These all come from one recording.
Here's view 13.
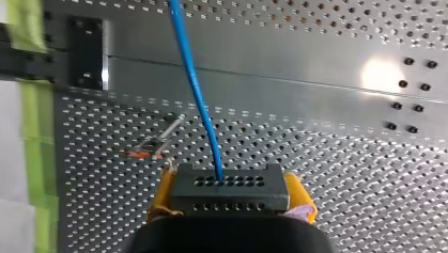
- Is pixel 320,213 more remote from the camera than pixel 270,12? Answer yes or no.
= Yes.
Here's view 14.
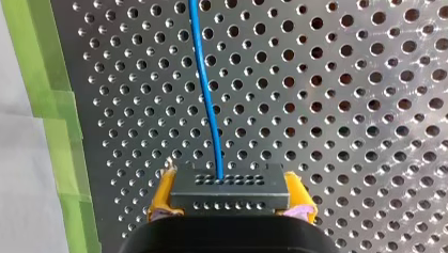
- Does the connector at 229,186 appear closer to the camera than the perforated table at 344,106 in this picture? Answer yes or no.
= Yes.
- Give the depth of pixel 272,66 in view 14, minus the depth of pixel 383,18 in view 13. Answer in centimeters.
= -17.7
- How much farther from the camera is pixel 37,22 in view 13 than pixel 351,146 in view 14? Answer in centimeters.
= 21.2
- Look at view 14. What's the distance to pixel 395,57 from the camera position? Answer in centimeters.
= 22.4
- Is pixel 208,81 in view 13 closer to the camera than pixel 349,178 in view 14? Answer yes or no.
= No.
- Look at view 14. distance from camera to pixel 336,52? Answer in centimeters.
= 23.2
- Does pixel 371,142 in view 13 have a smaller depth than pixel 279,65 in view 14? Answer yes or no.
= No.
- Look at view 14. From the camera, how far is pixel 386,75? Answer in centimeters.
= 22.9
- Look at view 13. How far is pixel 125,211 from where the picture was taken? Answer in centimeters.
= 53.3
